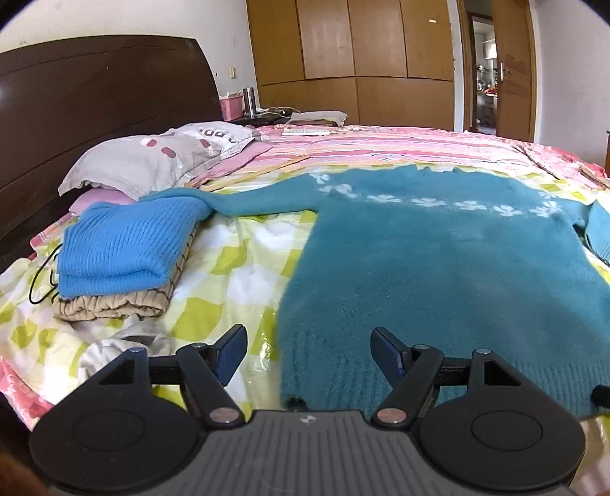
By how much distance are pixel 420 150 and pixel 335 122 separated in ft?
2.421

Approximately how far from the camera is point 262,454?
4.8cm

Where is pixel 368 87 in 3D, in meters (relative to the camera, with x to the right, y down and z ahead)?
(0.490, -1.411, 1.913)

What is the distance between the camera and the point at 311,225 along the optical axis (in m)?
0.387

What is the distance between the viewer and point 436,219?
364 mm

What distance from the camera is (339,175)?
513 mm

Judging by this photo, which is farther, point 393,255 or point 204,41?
point 204,41

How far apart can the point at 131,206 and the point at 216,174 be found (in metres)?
0.393

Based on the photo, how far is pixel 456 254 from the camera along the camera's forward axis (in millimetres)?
295

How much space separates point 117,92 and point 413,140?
1.060m

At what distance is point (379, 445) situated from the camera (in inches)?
1.97

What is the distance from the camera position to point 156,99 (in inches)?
34.48

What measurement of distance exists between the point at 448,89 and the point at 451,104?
13.5cm

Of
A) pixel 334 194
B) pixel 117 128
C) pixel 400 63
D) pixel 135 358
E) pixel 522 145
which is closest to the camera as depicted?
pixel 135 358

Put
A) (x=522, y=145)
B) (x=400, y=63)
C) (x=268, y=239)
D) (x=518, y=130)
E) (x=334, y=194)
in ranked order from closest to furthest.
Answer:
(x=268, y=239) → (x=334, y=194) → (x=522, y=145) → (x=400, y=63) → (x=518, y=130)

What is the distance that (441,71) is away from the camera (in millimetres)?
1691

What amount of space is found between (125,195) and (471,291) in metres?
0.597

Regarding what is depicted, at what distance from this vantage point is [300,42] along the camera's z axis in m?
1.773

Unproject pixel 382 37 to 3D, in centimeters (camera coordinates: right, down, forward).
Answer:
(58.9, -177.4, 162.7)

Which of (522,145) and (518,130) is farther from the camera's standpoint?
(518,130)

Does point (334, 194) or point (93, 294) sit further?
point (334, 194)

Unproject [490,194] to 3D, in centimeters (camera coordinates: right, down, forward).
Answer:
(33.0, -12.8, 42.5)

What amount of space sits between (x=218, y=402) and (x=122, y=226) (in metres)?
0.299
